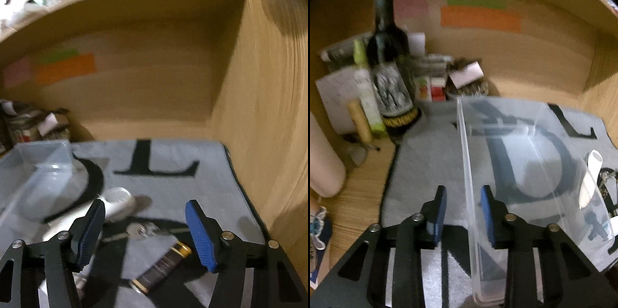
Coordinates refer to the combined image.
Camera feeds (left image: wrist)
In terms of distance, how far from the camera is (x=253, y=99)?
0.215 metres

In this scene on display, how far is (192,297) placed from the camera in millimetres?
121

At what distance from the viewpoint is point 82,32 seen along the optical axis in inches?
12.91

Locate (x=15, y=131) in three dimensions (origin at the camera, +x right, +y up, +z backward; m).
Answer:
(-0.407, 0.075, -0.356)

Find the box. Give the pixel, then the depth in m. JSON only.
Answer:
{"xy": [28, 173], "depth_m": 0.324}

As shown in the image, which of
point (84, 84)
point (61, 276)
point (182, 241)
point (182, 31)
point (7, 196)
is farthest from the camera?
point (84, 84)

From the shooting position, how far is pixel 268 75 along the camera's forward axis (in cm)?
16.2

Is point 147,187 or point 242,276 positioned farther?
point 147,187

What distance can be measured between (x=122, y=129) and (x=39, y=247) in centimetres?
44.3

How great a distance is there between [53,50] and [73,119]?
0.780 feet

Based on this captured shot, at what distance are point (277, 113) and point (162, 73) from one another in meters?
0.320

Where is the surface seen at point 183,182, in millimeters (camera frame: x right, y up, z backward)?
(54, -51, -298)

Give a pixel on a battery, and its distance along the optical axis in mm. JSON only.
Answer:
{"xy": [162, 266], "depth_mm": 151}

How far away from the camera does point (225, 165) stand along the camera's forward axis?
31.6 cm

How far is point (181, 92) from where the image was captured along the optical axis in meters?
0.426

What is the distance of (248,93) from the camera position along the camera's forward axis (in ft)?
0.745

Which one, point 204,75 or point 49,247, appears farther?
point 204,75

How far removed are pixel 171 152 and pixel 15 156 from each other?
0.376 m

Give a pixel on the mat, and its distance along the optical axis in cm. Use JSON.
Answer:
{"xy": [175, 151], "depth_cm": 37.7}

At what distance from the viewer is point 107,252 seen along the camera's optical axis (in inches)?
6.97
